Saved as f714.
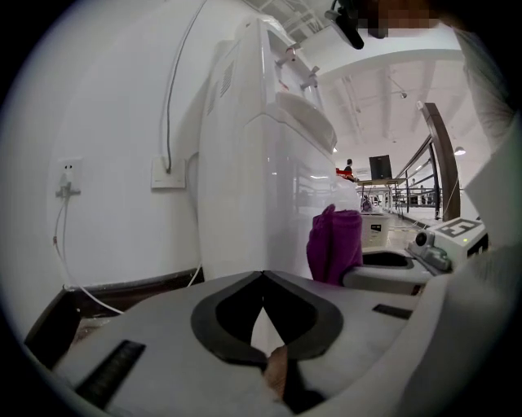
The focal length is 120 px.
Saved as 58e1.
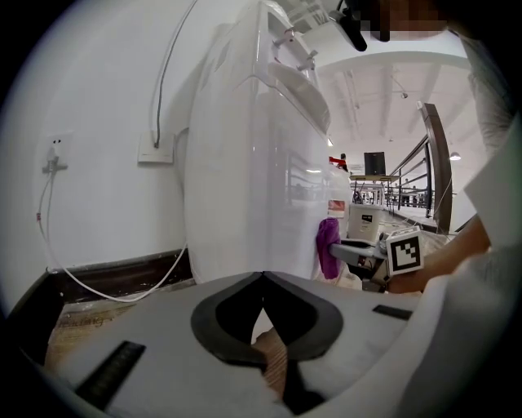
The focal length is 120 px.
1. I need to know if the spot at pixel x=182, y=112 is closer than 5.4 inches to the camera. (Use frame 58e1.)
no
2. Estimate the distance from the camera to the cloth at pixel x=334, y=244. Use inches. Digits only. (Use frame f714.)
4
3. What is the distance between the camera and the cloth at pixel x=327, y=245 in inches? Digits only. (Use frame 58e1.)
10
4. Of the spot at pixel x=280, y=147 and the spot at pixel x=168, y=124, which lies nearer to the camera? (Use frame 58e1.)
spot at pixel x=280, y=147
